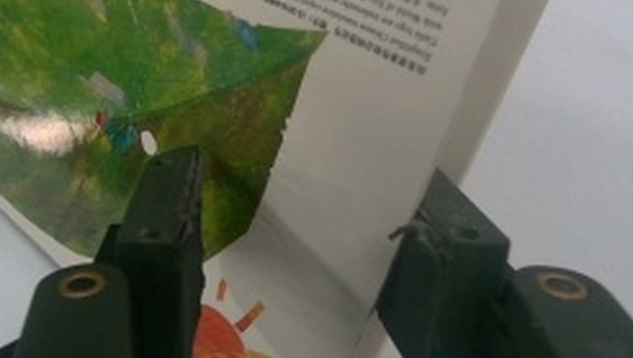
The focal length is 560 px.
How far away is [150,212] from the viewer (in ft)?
0.249

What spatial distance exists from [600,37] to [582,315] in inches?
6.54

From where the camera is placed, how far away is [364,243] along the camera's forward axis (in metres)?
0.085

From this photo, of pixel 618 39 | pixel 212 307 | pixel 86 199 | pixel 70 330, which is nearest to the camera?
pixel 70 330

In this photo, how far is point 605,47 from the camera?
0.203 m

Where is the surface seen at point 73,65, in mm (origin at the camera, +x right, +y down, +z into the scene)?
(-58, -27, 127)

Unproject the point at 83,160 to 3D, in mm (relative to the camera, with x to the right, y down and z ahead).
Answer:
(-62, -5, 141)

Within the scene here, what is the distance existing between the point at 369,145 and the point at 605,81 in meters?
0.147

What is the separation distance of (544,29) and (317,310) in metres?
0.158

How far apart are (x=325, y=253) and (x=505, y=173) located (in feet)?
0.353

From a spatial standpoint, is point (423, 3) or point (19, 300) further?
point (19, 300)

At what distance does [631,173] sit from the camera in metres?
0.179

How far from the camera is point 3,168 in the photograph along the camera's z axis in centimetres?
17.3

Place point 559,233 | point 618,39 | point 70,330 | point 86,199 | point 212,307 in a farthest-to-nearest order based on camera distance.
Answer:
1. point 618,39
2. point 559,233
3. point 86,199
4. point 212,307
5. point 70,330

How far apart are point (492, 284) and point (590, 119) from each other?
134 millimetres

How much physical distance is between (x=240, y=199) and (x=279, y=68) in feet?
0.081

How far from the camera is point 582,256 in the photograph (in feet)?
0.548

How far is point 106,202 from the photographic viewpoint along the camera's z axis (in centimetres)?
13.8

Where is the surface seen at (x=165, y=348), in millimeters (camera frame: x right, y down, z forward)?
(-20, 22, 72)

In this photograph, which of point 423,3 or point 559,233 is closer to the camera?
point 423,3

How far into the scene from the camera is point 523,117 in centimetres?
19.1

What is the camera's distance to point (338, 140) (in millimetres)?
82
